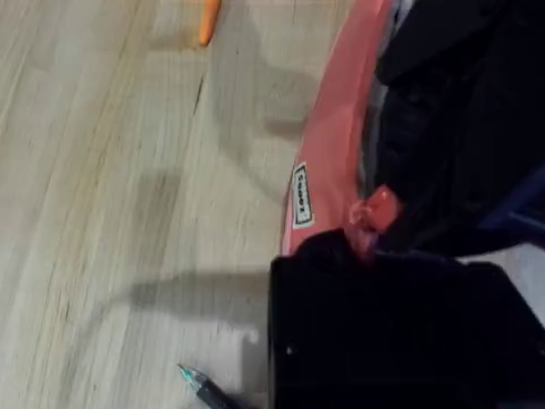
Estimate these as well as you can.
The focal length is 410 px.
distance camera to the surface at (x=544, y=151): 3.6 in.
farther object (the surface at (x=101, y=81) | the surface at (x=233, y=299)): The surface at (x=101, y=81).
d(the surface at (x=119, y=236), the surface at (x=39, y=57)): 6.2 in.
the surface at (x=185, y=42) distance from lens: 12.4 in.
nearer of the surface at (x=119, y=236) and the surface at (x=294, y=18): The surface at (x=119, y=236).
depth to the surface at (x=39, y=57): 12.3 in.
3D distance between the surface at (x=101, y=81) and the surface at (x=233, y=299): 7.4 in.
